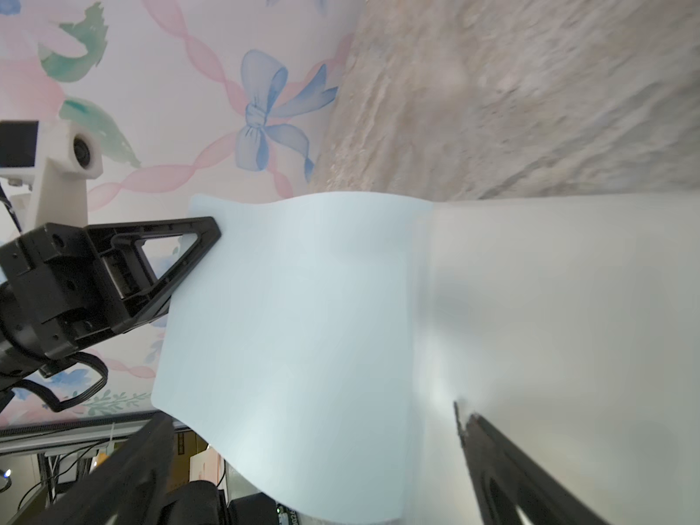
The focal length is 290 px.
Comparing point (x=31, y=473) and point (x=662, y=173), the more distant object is point (x=31, y=473).
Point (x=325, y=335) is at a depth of sixteen centimetres.
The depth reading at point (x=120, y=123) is thirty-three centimetres.
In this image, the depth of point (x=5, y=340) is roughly fifteen centimetres.
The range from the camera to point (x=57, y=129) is seventeen centimetres.
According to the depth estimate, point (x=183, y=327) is nineteen centimetres from the camera.
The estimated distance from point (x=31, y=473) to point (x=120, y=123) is seventy-six centimetres.
